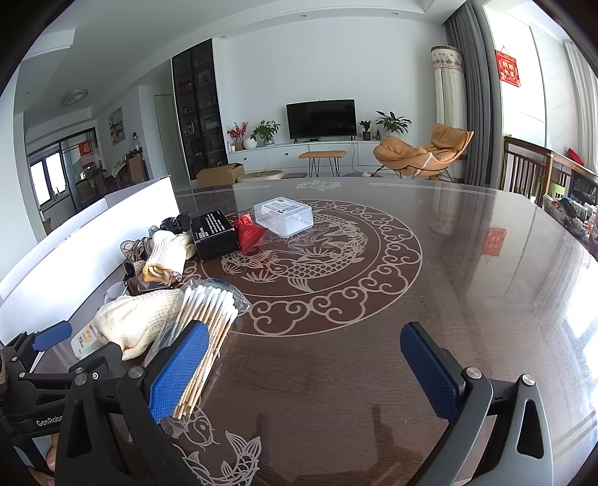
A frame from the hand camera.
In the real scene, the glossy dark-brown worktop near [467, 261] and the spot at [303, 414] are separated by 0.272 metres, point to point.
Ranking the spot at [303, 414] and the red packet near [249, 233] by depth, the farther comes out as the red packet near [249, 233].
From where the picture was taken, the glossy dark-brown worktop near [467, 261] is about 0.253 metres away.
The camera is separated from the black box near [215, 235] by 0.300 metres.
